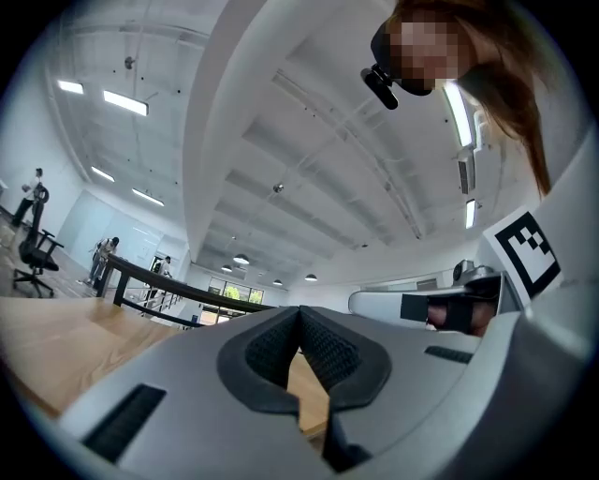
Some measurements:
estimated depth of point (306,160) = 270 cm
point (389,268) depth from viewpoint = 474 cm
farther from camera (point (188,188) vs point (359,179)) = Point (359,179)
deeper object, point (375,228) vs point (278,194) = Point (375,228)
